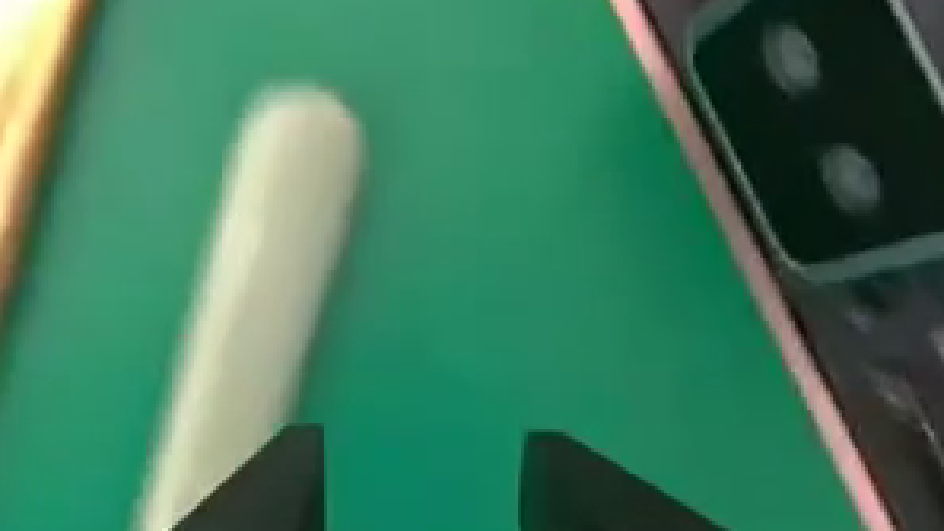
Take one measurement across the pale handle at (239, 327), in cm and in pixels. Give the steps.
Actual span ≈ 1.9 cm
Endpoints: (189, 314), (309, 346)
Span in the image = √((309 − 189)² + (346 − 314)²) = 124 px
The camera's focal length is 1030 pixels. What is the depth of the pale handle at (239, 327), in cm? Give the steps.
Distance = focal length × actual span ÷ span in the image = 1030 × 1.9 ÷ 124 = 15.8 cm
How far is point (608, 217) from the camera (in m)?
0.168
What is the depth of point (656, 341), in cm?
16.7
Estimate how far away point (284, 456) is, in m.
0.097
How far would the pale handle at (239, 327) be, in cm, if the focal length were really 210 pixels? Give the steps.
Distance = focal length × actual span ÷ span in the image = 210 × 1.9 ÷ 124 = 3.2 cm
